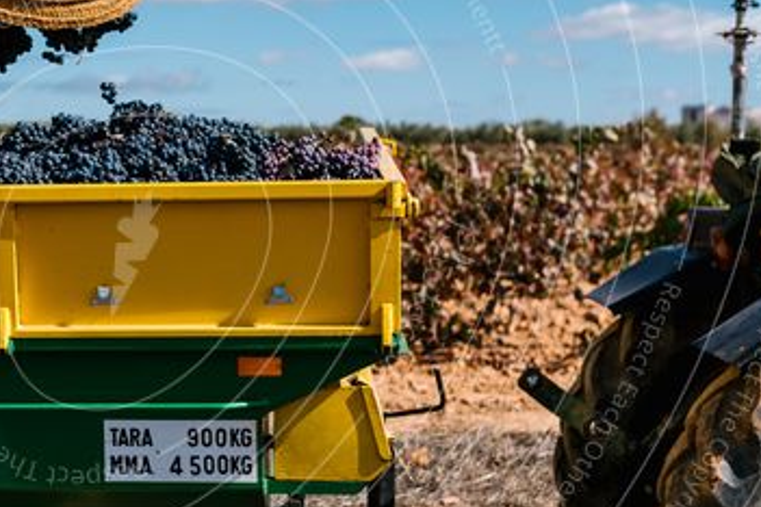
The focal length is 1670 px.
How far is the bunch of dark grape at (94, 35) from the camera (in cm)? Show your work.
Edges: (44, 42), (137, 21)
True size ≈ 30.1 cm
Size in the image = √((137 − 44)² + (42 − 21)²) = 95 px
Distance from the camera = focal length × true size / size in the image = 1670 × 30.1 / 95 = 529.1 cm
